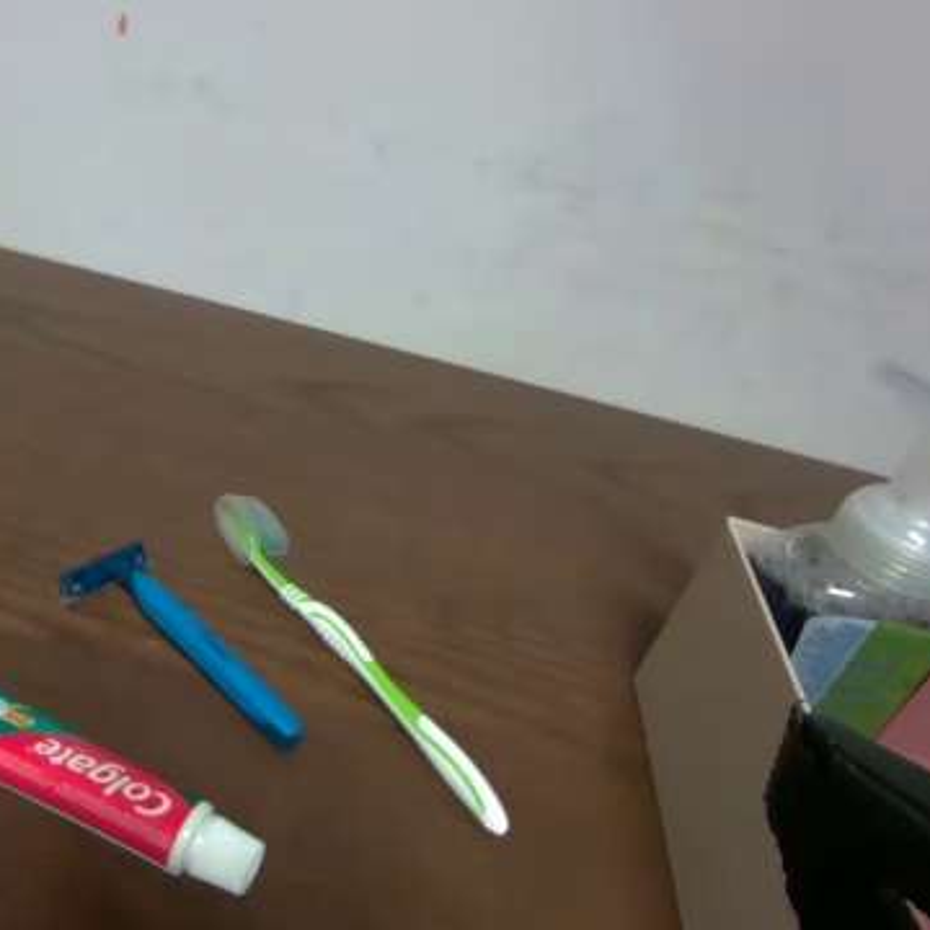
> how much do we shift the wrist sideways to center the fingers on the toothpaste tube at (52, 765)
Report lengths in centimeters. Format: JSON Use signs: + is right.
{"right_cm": -9.2}
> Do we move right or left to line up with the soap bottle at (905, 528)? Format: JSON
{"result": "right"}
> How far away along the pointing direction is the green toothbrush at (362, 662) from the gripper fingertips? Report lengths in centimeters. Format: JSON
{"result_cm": 19.7}
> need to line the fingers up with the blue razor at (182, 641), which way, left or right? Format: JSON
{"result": "left"}
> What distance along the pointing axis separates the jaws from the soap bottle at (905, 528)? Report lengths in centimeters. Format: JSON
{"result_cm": 17.3}
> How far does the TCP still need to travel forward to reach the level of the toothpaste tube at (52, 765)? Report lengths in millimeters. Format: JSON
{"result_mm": 118}
